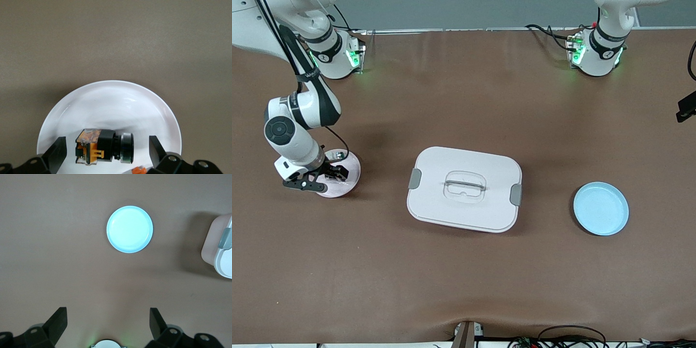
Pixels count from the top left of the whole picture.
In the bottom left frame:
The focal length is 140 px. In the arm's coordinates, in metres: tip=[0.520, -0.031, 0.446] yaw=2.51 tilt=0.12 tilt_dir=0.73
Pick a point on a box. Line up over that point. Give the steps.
Box: at (221, 246)
Spot straight below the gripper: (117, 255)
Gap right in the picture ≈ 0.332 m
Gap up in the picture ≈ 0.046 m
Picture right, in the arm's axes = (cos(yaw), sin(yaw)) = (cos(2.51), sin(2.51)) = (-0.807, 0.590)
Picture up, in the arm's axes = (-sin(yaw), cos(yaw)) = (-0.590, -0.807)
Move = gap right * picture right + gap up * picture up = 0.332 * (-0.807, 0.590) + 0.046 * (-0.590, -0.807) = (-0.295, 0.159) m
New position = tip + move = (0.520, -0.031) + (-0.295, 0.159) = (0.225, 0.128) m
Length of the move = sqrt((-0.295)^2 + 0.159^2) = 0.335 m
Lined up already (within 0.02 m)? 0.335 >= 0.02, so no
